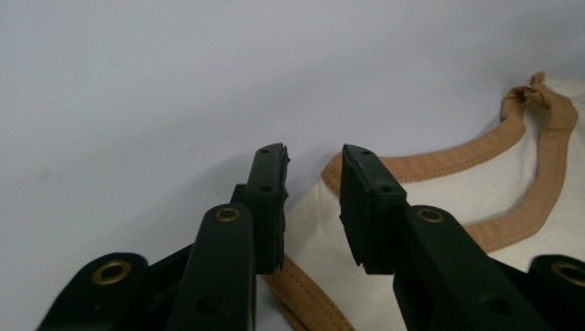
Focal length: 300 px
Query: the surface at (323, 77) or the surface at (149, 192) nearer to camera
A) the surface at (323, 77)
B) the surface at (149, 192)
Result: B) the surface at (149, 192)
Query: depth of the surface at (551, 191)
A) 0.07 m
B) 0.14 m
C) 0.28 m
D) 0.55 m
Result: B) 0.14 m
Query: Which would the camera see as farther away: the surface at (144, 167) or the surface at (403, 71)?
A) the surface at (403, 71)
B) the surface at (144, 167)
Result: A) the surface at (403, 71)
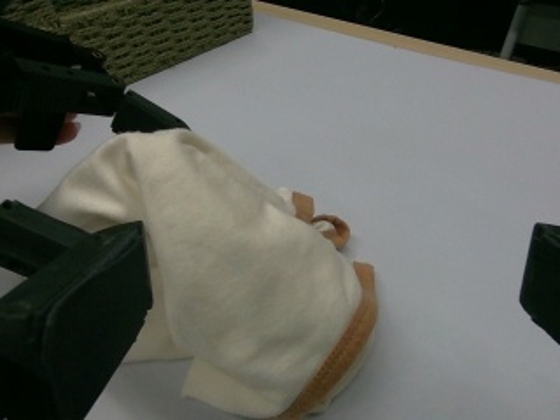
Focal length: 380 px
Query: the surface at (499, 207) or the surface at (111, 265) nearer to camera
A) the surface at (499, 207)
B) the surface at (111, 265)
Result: B) the surface at (111, 265)
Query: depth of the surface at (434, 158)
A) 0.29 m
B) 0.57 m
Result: A) 0.29 m
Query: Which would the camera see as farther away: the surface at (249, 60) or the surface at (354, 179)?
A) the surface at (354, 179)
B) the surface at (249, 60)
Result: B) the surface at (249, 60)
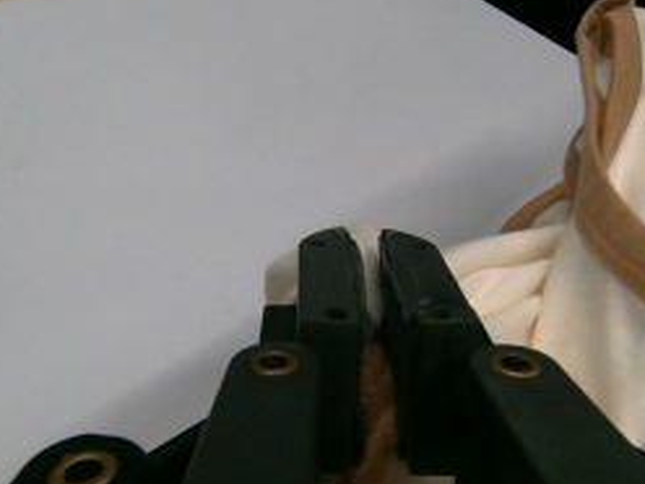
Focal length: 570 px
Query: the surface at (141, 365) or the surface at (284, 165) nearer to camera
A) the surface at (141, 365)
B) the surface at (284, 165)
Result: A) the surface at (141, 365)
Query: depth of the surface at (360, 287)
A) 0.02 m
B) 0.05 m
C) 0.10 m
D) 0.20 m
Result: C) 0.10 m
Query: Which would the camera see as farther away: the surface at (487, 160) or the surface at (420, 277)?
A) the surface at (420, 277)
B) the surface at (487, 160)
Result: B) the surface at (487, 160)
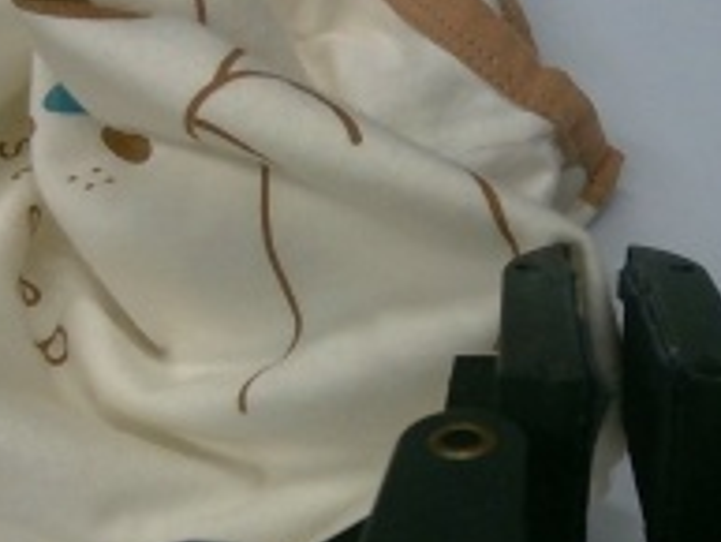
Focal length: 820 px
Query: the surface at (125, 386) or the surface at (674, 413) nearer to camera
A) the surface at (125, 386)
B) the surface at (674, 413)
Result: B) the surface at (674, 413)
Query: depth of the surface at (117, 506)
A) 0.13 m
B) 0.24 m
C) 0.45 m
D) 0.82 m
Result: A) 0.13 m
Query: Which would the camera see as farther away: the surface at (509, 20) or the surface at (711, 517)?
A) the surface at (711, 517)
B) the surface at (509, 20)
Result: B) the surface at (509, 20)
